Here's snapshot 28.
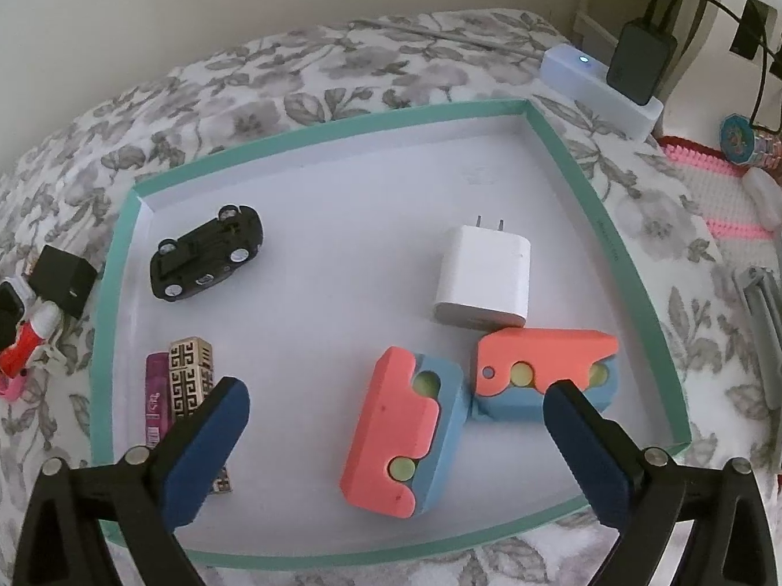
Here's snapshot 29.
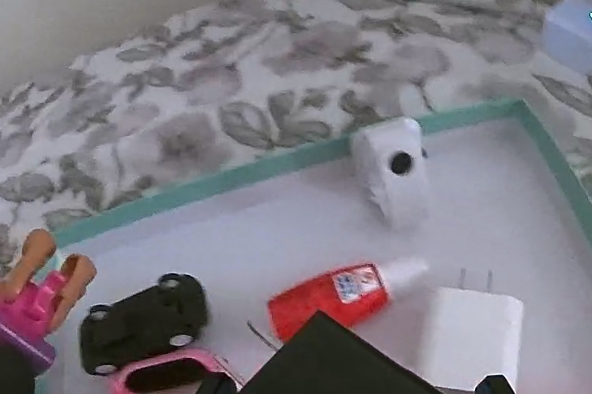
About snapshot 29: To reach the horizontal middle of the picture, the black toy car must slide right.
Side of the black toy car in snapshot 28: left.
